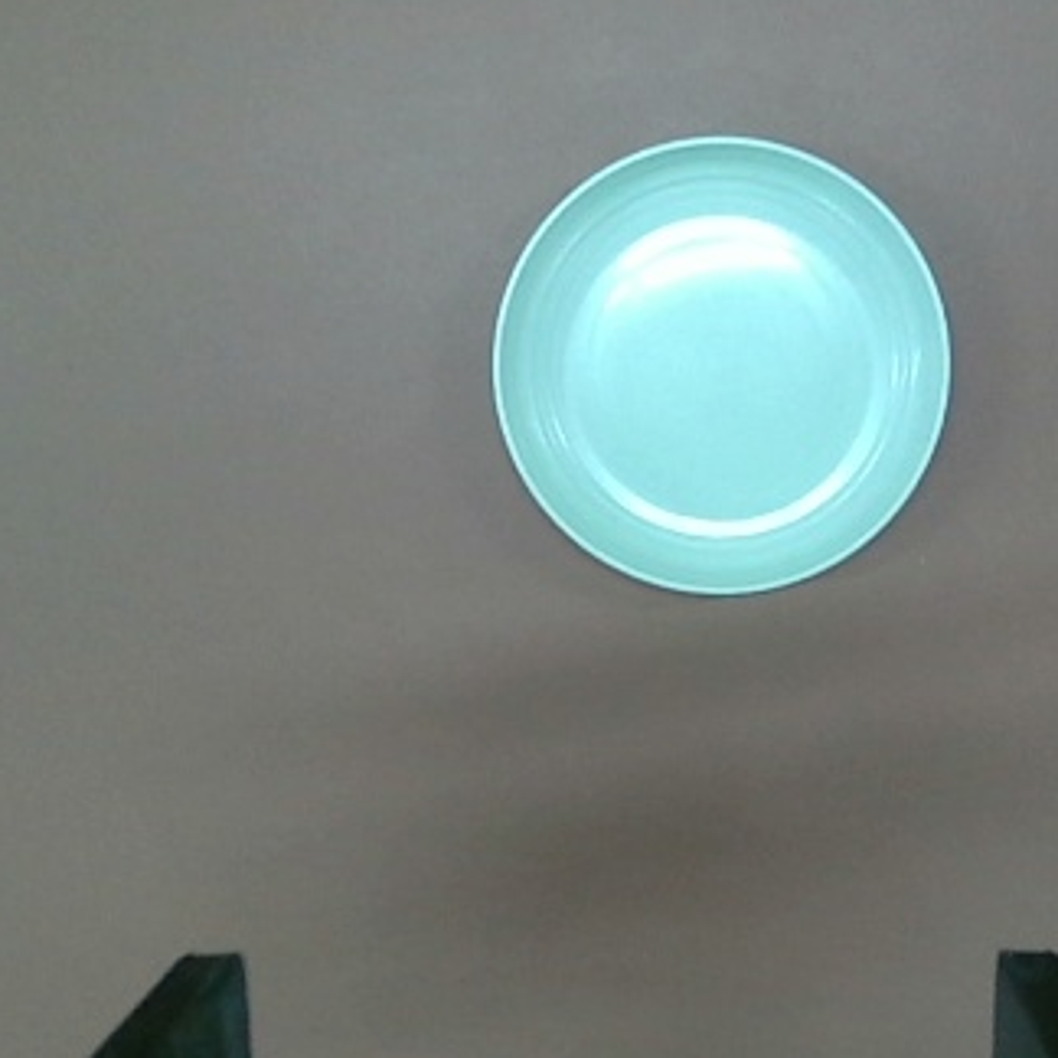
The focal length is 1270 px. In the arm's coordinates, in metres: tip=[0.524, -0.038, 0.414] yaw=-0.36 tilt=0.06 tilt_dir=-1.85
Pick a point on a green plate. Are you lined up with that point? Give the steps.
Green plate: pixel (720, 347)
Spot straight below the gripper: (678, 504)
Error right in the picture ≈ 0.020 m
Error up in the picture ≈ 0.069 m
Picture right, in the arm's axes = (cos(yaw), sin(yaw)) = (cos(-0.36), sin(-0.36)) = (0.936, -0.352)
Picture up, in the arm's axes = (-sin(yaw), cos(yaw)) = (0.352, 0.936)
Move = error right × picture right + error up × picture up = 0.020 × (0.936, -0.352) + 0.069 × (0.352, 0.936) = (0.043, 0.058) m
Target = tip + move = (0.524, -0.038) + (0.043, 0.058) = (0.567, 0.020) m
Distance to move = √(0.043² + 0.058²) = 0.072 m
Lined up (within 0.02 m)? 0.072 ≥ 0.02, so no
